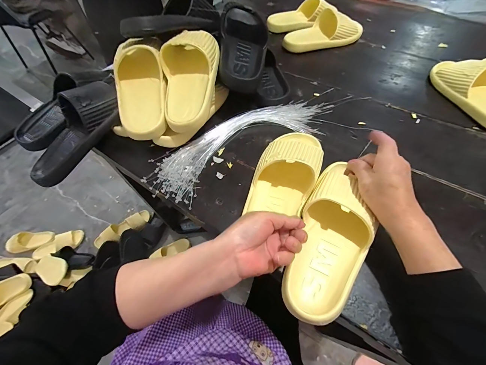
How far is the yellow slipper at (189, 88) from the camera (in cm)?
40.8
